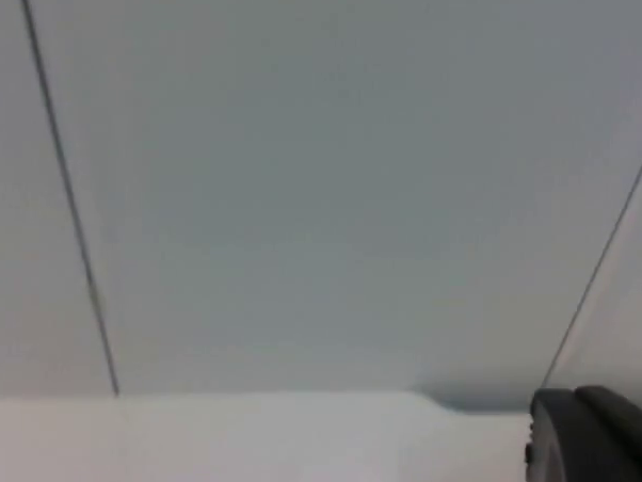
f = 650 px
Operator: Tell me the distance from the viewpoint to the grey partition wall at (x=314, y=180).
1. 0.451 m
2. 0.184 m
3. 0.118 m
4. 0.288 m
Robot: 1
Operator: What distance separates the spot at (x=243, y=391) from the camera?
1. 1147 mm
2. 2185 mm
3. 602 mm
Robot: 3
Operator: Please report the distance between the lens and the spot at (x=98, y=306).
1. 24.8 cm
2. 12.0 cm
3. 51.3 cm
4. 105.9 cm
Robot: 3
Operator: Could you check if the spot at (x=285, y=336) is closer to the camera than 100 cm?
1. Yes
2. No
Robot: 1
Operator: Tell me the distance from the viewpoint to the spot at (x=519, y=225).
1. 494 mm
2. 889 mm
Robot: 1
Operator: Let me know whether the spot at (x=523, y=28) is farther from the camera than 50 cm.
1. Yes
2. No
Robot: 2
